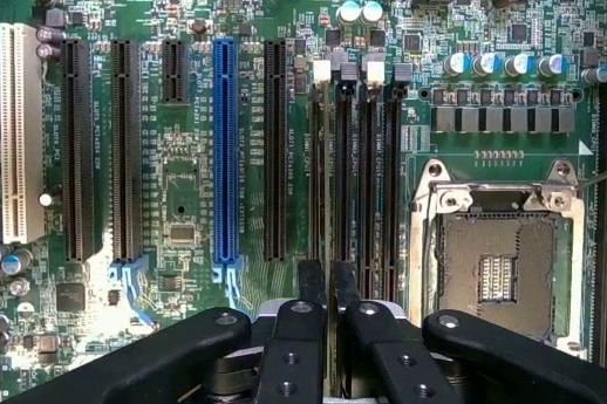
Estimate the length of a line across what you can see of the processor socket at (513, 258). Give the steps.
Actual size ≈ 7.9 cm
Opposite edges: (409, 258), (585, 258)
Size in the image = 585 - 409 = 176 px
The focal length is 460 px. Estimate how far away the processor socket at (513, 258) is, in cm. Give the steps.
Distance from the camera = focal length · actual size / size in the image = 460 · 7.9 / 176 = 20.6 cm
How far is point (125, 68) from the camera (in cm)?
18.4
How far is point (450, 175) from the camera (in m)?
0.20
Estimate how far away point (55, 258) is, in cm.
19.7
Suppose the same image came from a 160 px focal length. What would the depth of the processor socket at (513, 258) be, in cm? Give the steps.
Distance from the camera = focal length · actual size / size in the image = 160 · 7.9 / 176 = 7.2 cm
